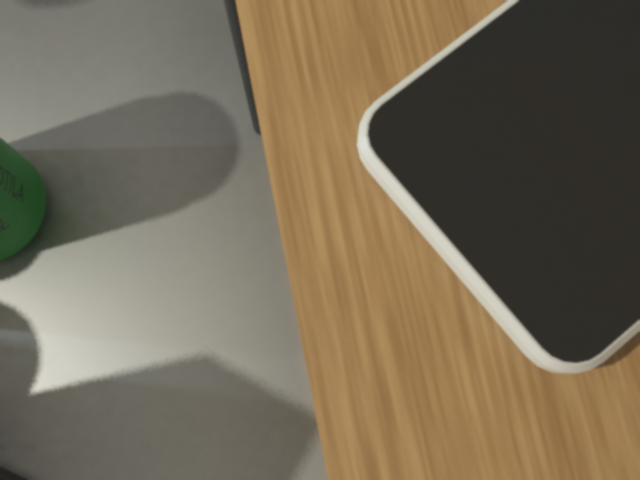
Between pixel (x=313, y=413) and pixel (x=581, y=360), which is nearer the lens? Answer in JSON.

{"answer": "pixel (x=581, y=360)"}

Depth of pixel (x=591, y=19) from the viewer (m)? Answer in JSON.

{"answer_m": 0.167}

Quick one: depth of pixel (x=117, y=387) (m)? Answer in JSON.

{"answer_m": 0.412}

